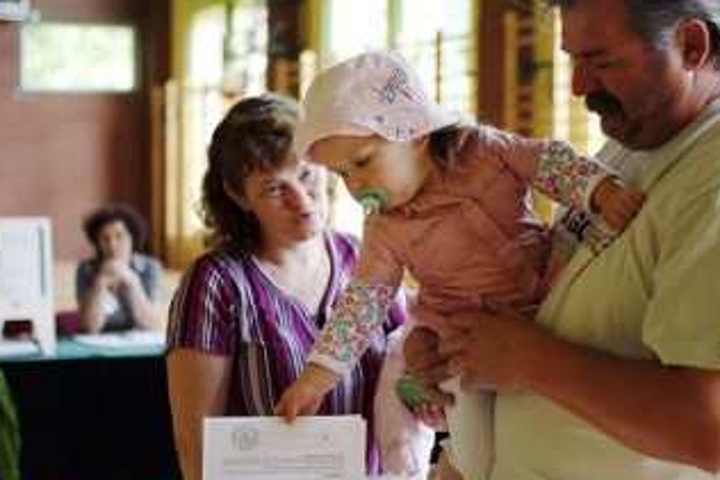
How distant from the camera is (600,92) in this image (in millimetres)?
1605

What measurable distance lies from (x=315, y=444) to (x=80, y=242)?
16670 millimetres

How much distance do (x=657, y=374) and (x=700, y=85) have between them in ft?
1.13

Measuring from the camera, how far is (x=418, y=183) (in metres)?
2.02

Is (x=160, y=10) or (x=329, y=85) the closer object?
(x=329, y=85)

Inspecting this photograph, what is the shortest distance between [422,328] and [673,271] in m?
0.57

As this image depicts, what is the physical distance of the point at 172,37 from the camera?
739 inches

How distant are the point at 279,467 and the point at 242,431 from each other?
64 mm

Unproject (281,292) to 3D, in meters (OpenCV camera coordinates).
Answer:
(-0.13, 0.09, 2.48)

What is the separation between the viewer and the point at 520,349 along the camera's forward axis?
1.60m

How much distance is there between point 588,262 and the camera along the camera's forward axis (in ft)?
5.47

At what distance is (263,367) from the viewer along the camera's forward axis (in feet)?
7.89

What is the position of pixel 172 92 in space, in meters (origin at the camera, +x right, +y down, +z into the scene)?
(-2.32, -1.83, 18.22)

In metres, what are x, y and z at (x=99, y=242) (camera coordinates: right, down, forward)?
(-1.16, 0.01, 6.57)

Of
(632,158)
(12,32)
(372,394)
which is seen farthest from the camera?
(12,32)

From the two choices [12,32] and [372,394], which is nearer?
[372,394]

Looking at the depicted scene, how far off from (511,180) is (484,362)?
1.39 ft

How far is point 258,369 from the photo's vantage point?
94.7 inches

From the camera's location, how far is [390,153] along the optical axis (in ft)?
6.47

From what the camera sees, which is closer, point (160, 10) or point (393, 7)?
point (393, 7)

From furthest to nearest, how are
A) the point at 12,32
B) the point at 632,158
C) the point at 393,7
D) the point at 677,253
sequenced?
1. the point at 12,32
2. the point at 393,7
3. the point at 632,158
4. the point at 677,253

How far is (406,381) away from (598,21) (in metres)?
0.91

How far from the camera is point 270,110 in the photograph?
2479mm
